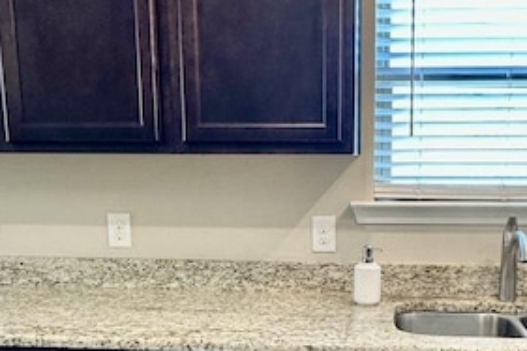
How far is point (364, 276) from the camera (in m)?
2.40
